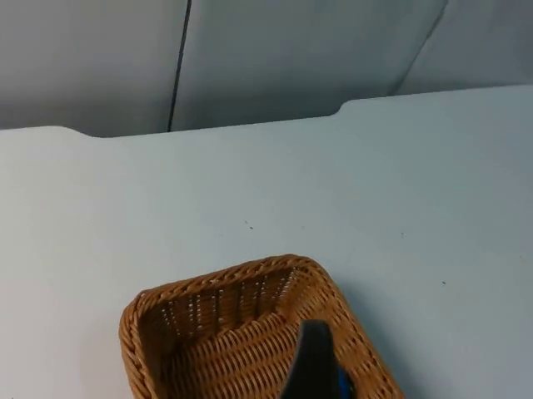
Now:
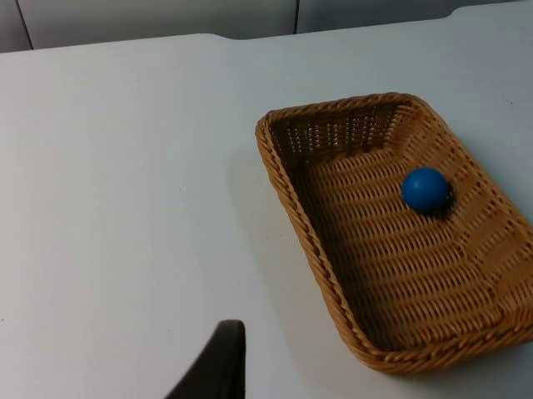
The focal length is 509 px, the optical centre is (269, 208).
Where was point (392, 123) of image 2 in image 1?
[286, 286]
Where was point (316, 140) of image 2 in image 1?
[197, 319]
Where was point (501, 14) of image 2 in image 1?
[385, 111]
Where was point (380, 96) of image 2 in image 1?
[273, 261]
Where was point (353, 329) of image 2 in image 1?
out of view
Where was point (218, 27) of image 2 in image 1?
[73, 113]
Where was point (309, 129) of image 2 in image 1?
[189, 306]
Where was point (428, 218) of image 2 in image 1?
out of view
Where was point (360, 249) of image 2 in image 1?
out of view
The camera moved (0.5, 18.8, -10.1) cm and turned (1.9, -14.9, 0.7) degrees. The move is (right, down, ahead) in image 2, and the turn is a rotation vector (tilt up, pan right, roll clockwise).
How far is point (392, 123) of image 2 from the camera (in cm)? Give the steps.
Match in image 1: (286, 286)
Lens distortion: small
Without the rotation = (286, 286) rotated by (-1.9, 14.9, -0.7) degrees = (424, 306)
Shift in y = 306 - 123 = 183 px
Pixels from centre = 306 - 208 = 98 px
Depth = (focal length * move down - pixels from centre * move ahead) / shift = (509 * 18.8 - 98 * (-10.1)) / 183 = (9569.2 - (-989.8)) / 183 = 10559 / 183 = 57.7 cm
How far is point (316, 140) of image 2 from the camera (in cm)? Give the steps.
Match in image 1: (197, 319)
Lens distortion: small
Without the rotation = (197, 319) rotated by (-1.9, 14.9, -0.7) degrees = (332, 337)
Shift in y = 337 - 140 = 197 px
Pixels from centre = 337 - 208 = 129 px
Depth = (focal length * move down - pixels from centre * move ahead) / shift = (509 * 18.8 - 129 * (-10.1)) / 197 = (9569.2 - (-1302.9)) / 197 = 10872.1 / 197 = 55.2 cm
